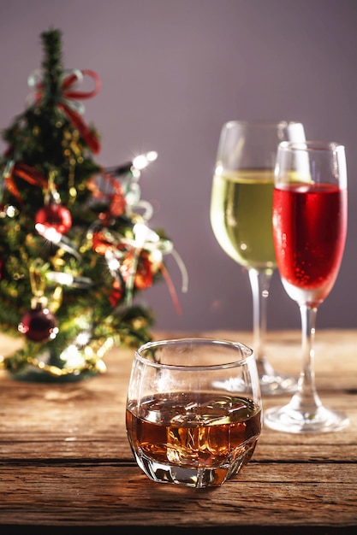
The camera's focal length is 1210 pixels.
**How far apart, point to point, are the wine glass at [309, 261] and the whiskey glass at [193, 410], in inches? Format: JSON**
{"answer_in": 6.5}

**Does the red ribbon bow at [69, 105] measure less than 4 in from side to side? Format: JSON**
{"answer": true}

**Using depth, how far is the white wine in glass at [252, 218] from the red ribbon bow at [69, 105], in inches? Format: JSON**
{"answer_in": 6.9}

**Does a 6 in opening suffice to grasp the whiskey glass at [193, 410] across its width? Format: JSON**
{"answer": true}

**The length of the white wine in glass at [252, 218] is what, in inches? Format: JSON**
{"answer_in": 8.9}

